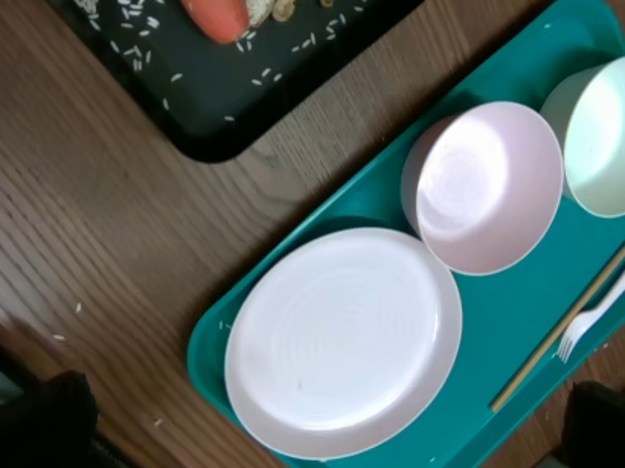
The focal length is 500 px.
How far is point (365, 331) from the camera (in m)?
0.38
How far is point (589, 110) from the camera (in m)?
0.39
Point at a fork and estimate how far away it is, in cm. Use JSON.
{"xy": [589, 316], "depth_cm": 46.7}
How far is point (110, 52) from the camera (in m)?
0.27
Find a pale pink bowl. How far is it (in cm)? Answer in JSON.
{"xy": [483, 166], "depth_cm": 36.9}
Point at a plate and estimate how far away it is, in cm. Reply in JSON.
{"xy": [348, 322], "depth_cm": 37.7}
